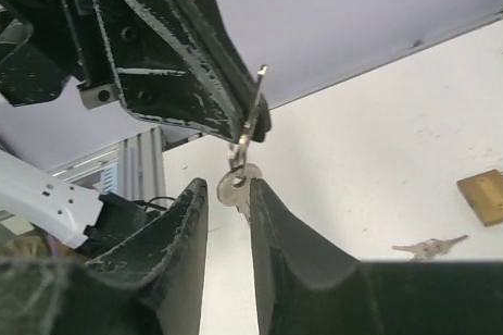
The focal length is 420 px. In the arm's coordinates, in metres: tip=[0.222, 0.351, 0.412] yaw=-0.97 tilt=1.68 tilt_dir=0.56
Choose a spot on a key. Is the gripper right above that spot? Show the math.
Key: at (425, 250)
Going straight down, the gripper lands: below the picture
Gap right in the picture ≈ 0.112 m
Gap up in the picture ≈ 0.176 m
Picture right, in the arm's axes = (cos(yaw), sin(yaw)) = (cos(-0.97), sin(-0.97)) = (0.565, -0.825)
Picture up, in the arm's axes = (-sin(yaw), cos(yaw)) = (0.825, 0.565)
Move = gap right * picture right + gap up * picture up = 0.112 * (0.565, -0.825) + 0.176 * (0.825, 0.565) = (0.208, 0.007) m
New position = tip + move = (0.222, 0.351) + (0.208, 0.007) = (0.430, 0.358) m
Distance to move = sqrt(0.208^2 + 0.007^2) = 0.208 m
Lined up (within 0.02 m)? 0.208 >= 0.02, so no
